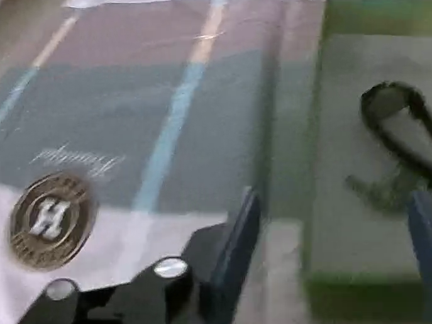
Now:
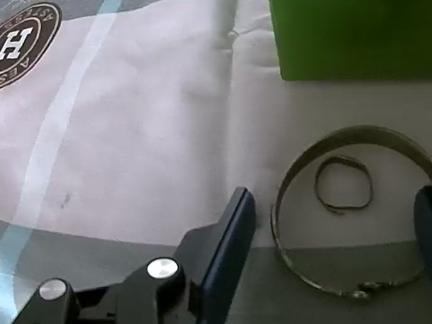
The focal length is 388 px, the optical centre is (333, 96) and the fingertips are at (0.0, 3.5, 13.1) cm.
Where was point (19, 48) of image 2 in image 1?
[56, 225]
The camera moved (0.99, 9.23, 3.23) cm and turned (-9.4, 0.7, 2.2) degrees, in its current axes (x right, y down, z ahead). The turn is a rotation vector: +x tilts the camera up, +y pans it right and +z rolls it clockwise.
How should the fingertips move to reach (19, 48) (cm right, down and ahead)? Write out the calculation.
Match in image 1: (56, 225)
Lens distortion: too large to triangulate
Depth: about 18.5 cm
Right of the camera: about -20.0 cm
Down from the camera: about -3.1 cm
Offset = (right, down, depth) - fingertips = (-20.0, -3.1, 18.5) - (0.0, 3.5, 13.1) = (-20.0, -6.6, 5.4) cm
Would closing now pinch that exact spot? no
